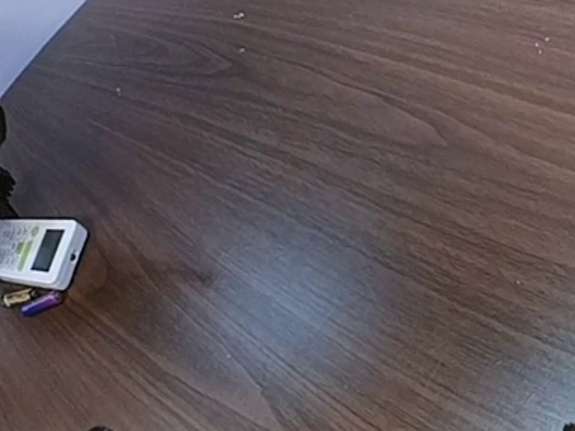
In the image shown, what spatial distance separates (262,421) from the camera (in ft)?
0.83

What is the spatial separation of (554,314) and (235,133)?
249mm

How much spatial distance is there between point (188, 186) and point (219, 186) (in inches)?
1.08

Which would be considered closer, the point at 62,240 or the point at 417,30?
the point at 417,30

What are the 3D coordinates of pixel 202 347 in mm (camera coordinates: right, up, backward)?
(-50, -77, -291)

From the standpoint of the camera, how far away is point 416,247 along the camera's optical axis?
26.5 cm

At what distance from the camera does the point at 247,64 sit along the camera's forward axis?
0.41m

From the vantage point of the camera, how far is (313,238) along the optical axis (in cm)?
29.6

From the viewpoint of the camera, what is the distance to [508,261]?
0.24 m

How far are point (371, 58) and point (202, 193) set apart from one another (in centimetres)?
15.3

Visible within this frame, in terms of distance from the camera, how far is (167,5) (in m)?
0.54

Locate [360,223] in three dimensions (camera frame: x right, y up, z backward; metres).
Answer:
(0.041, -0.005, -0.287)

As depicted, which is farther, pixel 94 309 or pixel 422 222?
pixel 94 309

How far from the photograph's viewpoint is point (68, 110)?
1.673 feet

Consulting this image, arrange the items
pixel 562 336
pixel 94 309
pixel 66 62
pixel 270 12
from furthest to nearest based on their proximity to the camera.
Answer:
pixel 66 62, pixel 270 12, pixel 94 309, pixel 562 336

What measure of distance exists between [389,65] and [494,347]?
207 millimetres

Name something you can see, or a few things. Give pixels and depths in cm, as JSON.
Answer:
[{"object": "remote", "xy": [35, 250], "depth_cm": 38.3}]

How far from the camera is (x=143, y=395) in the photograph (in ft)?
0.95
